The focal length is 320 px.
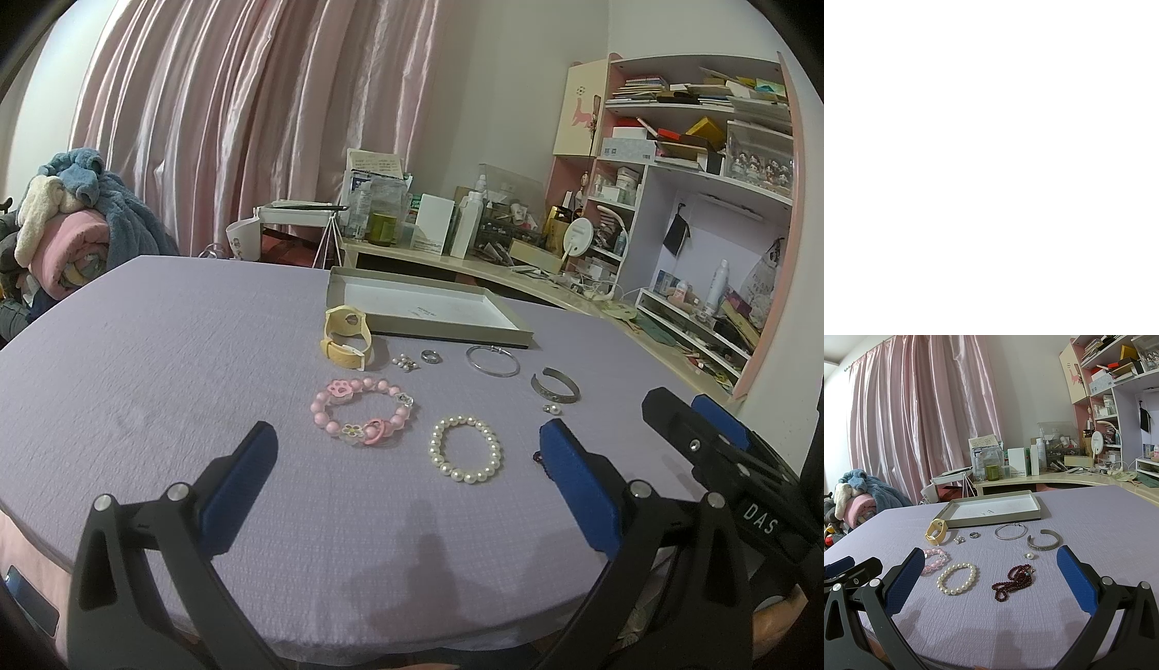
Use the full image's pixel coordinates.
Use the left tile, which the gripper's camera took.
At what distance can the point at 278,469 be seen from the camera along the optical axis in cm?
19.0

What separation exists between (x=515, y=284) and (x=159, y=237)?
4.351 feet

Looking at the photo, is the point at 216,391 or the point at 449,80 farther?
the point at 449,80

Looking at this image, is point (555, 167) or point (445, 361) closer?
point (445, 361)

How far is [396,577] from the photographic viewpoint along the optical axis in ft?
0.461

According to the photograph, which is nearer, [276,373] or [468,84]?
[276,373]

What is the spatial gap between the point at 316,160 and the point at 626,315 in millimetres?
1228

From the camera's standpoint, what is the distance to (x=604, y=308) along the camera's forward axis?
3.004ft

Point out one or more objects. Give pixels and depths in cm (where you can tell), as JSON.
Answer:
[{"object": "pink bead bracelet", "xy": [361, 413]}, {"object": "ring", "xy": [430, 357]}, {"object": "cluttered desk", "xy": [464, 263], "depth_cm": 100.6}, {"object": "pearl bracelet", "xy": [466, 450]}, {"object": "silver cuff", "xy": [555, 388], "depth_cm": 37.0}, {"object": "silver bangle", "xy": [492, 361]}]

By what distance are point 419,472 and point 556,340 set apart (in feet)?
1.322

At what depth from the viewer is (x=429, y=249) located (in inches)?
40.22

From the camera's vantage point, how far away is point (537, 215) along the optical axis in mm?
1270

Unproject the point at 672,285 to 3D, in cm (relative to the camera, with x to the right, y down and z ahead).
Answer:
(92.6, -18.0, 82.4)

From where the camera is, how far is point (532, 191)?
1239 mm

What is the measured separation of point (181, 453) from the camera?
0.172 meters

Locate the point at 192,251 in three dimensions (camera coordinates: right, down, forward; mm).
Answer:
(-866, -339, 1009)

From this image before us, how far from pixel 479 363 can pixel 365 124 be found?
111.5 cm

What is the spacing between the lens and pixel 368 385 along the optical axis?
291 mm
